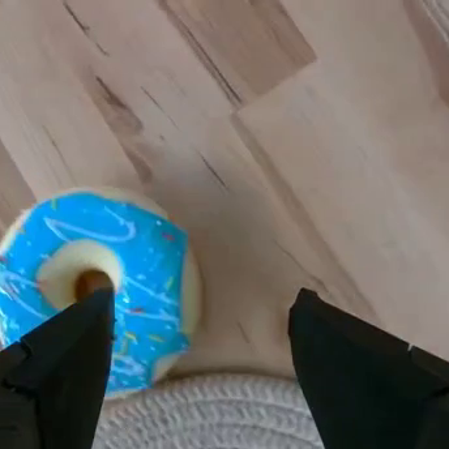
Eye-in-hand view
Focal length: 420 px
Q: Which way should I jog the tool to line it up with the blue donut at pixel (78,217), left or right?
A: left
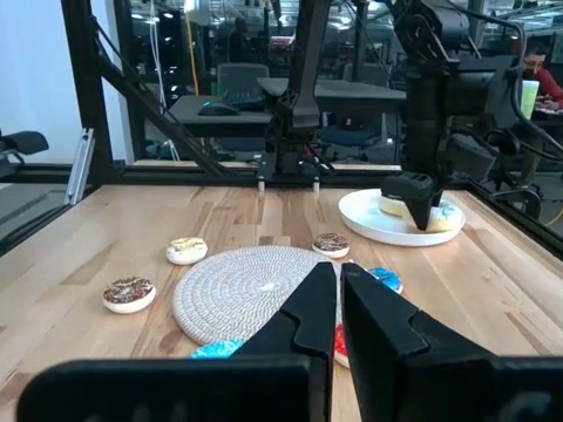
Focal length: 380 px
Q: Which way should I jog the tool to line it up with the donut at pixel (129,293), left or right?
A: left
